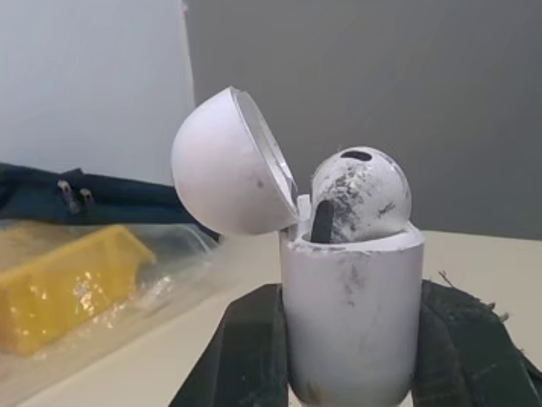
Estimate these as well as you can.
1. What's the z-distance of the spot at (384, 362) from the camera (centimetres)? Reply in plain English.
7.8 cm from the camera.
2. Depth to the spot at (141, 360), please. I need it in centimetres. Reply in plain English.
About 48.4 cm.
3. Which of these is closer to the viewer: the spot at (14, 325) or the spot at (254, 298)? Reply in plain English.
That would be the spot at (254, 298).
